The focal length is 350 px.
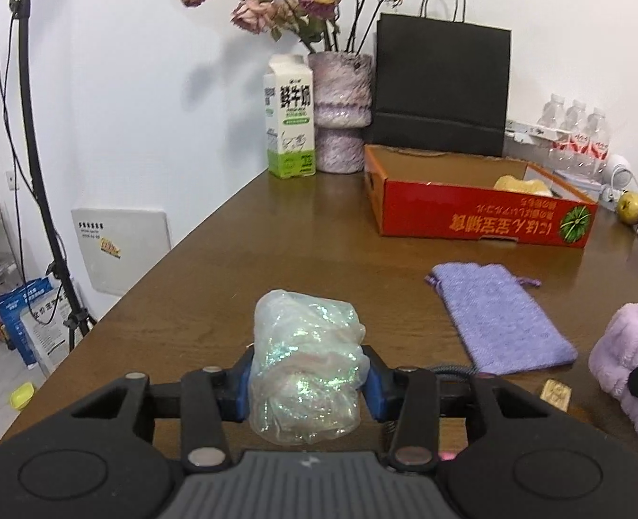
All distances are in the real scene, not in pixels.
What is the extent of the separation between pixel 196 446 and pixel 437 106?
658mm

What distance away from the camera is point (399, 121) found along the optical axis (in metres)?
0.610

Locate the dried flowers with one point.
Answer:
[294, 4]

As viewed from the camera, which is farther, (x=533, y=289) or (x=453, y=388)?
(x=533, y=289)

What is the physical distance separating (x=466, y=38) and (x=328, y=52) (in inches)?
10.12

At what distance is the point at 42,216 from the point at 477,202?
0.767 metres

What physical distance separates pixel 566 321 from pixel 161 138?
0.932 m

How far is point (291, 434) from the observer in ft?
0.380

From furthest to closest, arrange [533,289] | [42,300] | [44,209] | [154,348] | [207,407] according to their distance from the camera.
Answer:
[42,300] → [44,209] → [533,289] → [154,348] → [207,407]

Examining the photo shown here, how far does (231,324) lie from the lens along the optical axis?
27.7 cm

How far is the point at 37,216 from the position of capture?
1.047 meters

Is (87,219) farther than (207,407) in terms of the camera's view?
Yes

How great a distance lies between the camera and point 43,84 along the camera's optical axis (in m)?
0.791

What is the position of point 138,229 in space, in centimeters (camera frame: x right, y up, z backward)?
(-54.0, 9.3, -96.4)

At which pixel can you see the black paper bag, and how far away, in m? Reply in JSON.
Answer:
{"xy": [441, 89], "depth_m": 0.566}

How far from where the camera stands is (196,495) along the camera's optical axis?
0.151 ft

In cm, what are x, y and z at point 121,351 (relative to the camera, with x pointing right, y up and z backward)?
(-15.4, -7.1, -24.0)

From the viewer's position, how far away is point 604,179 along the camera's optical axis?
60.7 centimetres

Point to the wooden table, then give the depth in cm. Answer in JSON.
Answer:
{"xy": [266, 245], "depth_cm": 40.0}

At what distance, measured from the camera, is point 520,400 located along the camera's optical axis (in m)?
0.078
